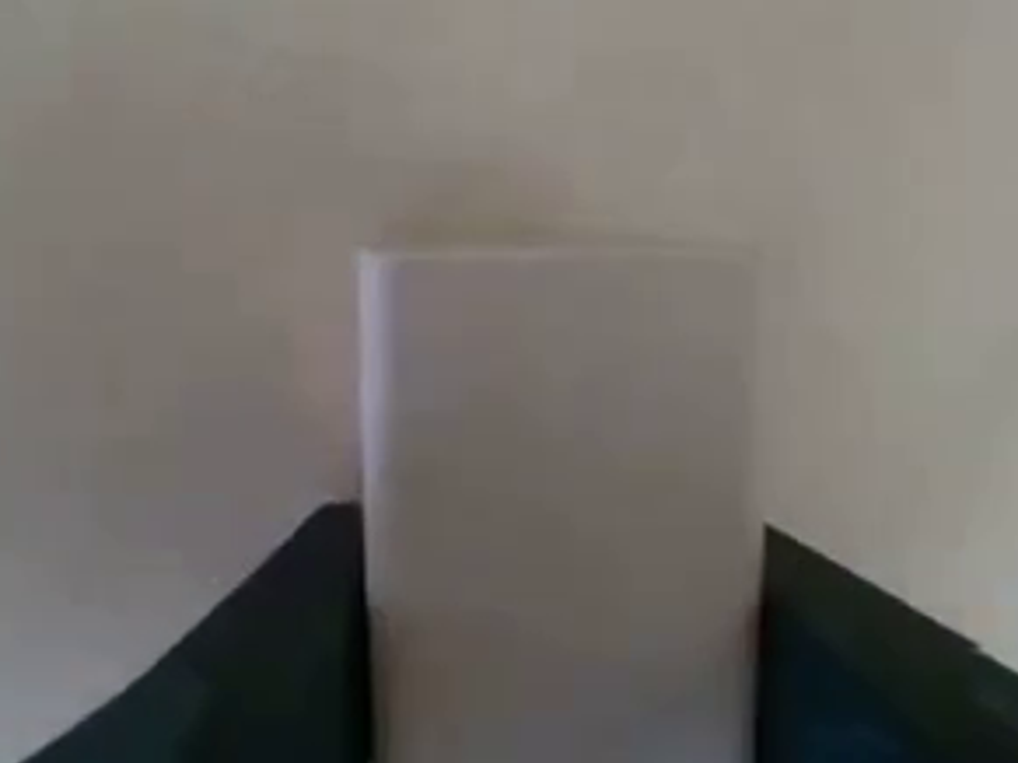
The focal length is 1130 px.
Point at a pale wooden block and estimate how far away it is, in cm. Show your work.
Pixel: (554, 432)
Edge pixels: (373, 639), (754, 632)
Apparent size = sqrt((754 - 373)^2 + (639 - 632)^2) = 381 px
True size ≈ 2.9 cm
Depth = focal length * true size / apparent size = 1130 * 2.9 / 381 = 8.6 cm
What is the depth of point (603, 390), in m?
0.082
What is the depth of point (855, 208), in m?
0.118
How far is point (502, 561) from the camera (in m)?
0.084
